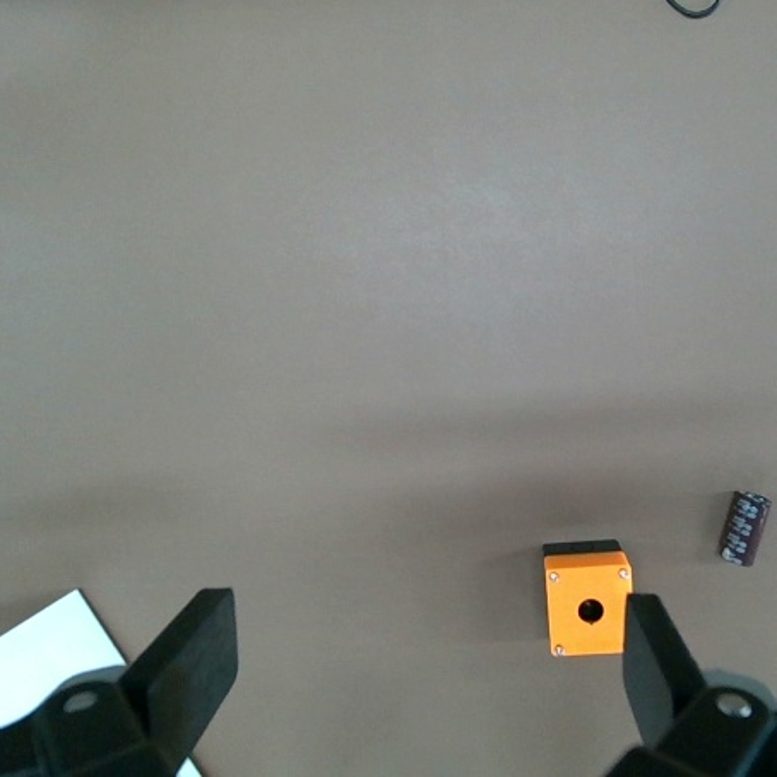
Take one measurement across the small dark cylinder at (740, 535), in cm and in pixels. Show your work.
Real span ≈ 6.6 cm
Edge pixels: (732, 564), (753, 493)
Span in pixels = √((753 − 732)² + (564 − 493)²) = 74 px
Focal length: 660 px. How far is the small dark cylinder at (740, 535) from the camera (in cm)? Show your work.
Distance from the camera = focal length × real span / span in pixels = 660 × 6.6 / 74 = 58.9 cm
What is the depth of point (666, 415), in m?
0.60
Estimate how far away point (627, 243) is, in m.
0.59
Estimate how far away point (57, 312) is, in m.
0.62
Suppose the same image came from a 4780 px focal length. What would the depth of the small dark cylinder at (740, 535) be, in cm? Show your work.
Distance from the camera = focal length × real span / span in pixels = 4780 × 6.6 / 74 = 426.3 cm
